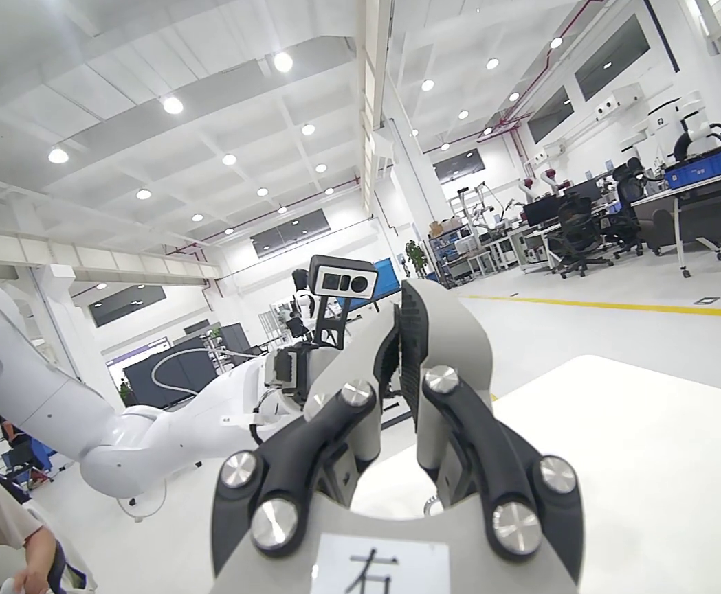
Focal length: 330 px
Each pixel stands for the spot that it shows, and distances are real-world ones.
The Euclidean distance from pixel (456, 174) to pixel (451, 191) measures 0.39 metres.
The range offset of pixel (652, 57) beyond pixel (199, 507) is 1.40 metres.
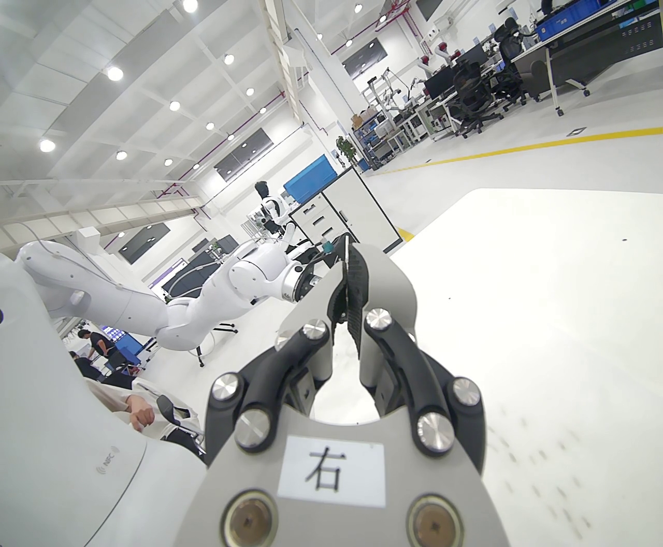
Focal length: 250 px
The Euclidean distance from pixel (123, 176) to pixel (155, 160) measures 0.72 metres.
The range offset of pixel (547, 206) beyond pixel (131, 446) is 0.10 metres.
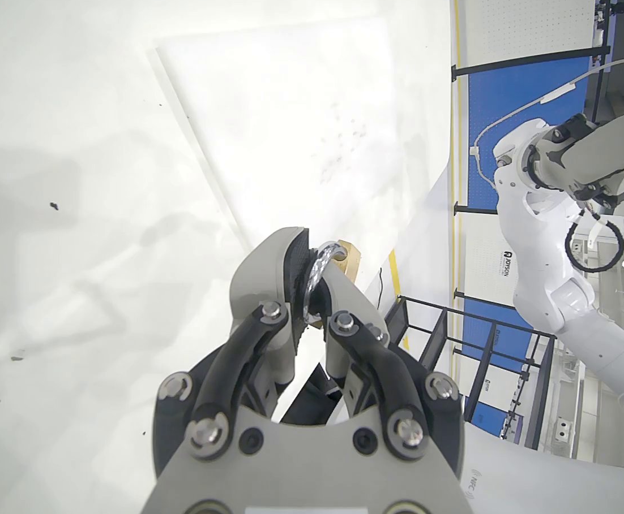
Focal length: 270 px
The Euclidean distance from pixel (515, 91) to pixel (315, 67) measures 2.99 metres.
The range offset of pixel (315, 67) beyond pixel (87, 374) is 0.09 metres.
